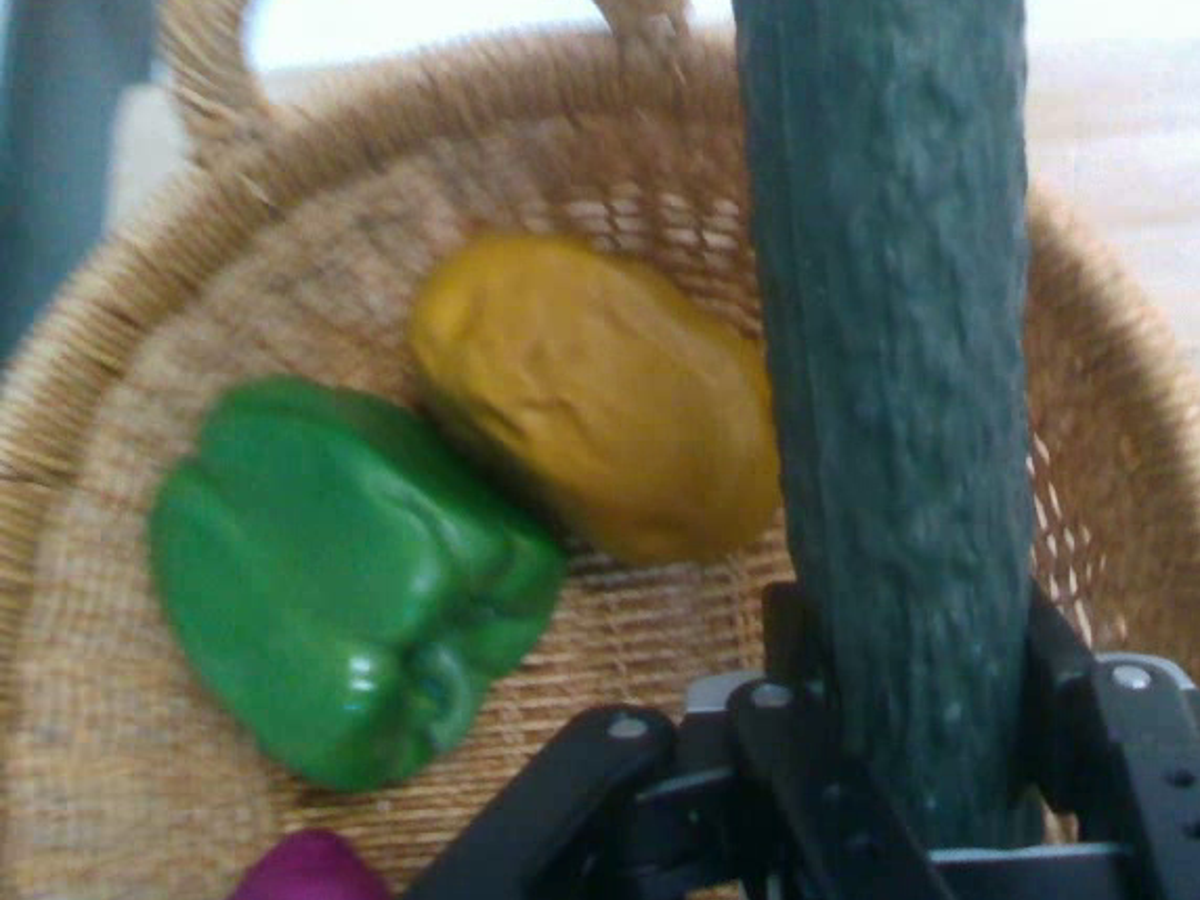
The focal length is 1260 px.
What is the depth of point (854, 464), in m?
0.142
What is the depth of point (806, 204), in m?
0.137
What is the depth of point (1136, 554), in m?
0.243
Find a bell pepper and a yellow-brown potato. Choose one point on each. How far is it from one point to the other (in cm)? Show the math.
Bell pepper: at (334, 567), depth: about 24.9 cm
Yellow-brown potato: at (586, 397), depth: about 25.6 cm
Gap in the image plane: about 5.9 cm
Depth gap = 25.6 - 24.9 = 0.7 cm
Total distance = sqrt(gap in the image plane^2 + depth gap^2) = sqrt(5.9^2 + 0.7^2) = 5.9 cm
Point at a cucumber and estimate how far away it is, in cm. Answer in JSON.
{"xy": [894, 355], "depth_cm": 13.7}
